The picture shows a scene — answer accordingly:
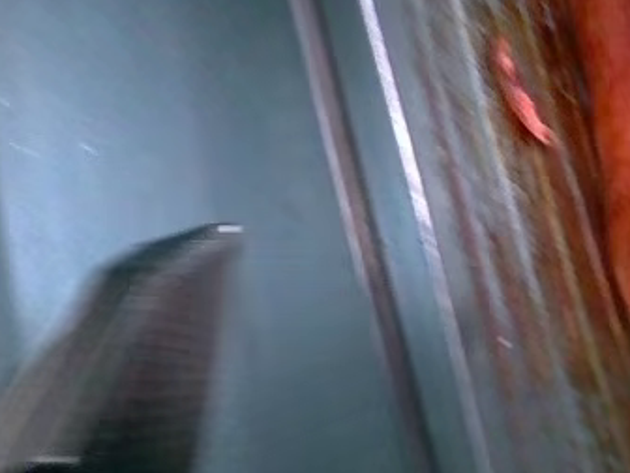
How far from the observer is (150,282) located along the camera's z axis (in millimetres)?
78

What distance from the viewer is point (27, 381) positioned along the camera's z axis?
0.219ft

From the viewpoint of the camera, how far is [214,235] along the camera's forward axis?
93mm

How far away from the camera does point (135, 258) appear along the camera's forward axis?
83 millimetres

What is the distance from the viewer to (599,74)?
16.8 centimetres

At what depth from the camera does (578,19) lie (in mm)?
179

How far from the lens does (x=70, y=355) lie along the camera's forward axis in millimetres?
69

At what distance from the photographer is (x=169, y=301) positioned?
7.9cm

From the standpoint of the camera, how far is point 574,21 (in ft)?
0.594

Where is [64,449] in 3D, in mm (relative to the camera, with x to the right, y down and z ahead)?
(-20, 17, 62)
